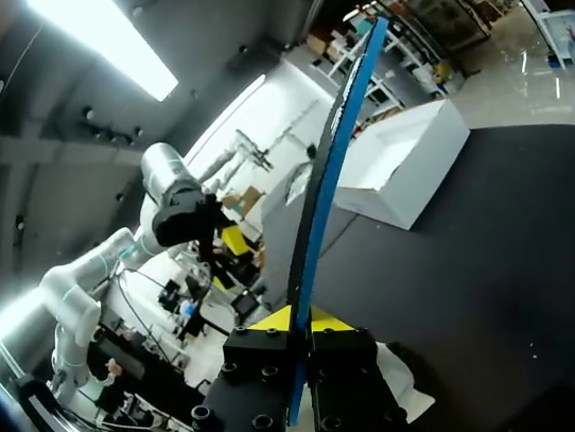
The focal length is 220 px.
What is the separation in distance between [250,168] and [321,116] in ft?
6.401

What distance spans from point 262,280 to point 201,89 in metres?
4.262

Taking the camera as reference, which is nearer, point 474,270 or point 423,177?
point 474,270

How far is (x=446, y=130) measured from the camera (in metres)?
0.343

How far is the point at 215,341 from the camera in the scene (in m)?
3.081

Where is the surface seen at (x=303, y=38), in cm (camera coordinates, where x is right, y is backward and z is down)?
(29.6, -402.5, -413.4)

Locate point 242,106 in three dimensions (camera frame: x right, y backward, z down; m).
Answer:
(-1.033, -4.553, -2.445)

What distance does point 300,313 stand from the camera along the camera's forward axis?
0.283ft

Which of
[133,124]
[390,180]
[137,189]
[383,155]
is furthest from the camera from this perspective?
[137,189]

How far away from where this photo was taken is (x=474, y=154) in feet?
1.015

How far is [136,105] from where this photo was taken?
2.678 meters

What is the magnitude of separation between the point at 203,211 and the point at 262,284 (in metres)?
2.196

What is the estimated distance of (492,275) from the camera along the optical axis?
0.558 ft

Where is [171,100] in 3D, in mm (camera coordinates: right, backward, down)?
(-2273, -3522, -2249)

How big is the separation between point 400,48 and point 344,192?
346.5cm

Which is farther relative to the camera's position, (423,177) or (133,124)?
(133,124)

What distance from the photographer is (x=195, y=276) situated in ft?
6.865

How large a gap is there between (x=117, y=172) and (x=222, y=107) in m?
2.649

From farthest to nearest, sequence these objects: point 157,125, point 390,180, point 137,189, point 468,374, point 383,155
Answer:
point 137,189 > point 157,125 > point 383,155 > point 390,180 > point 468,374

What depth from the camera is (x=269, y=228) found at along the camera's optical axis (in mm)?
1376

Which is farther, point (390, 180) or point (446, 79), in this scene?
point (446, 79)

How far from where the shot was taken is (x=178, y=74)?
121.78 inches

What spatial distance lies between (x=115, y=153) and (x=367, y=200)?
3.557 metres
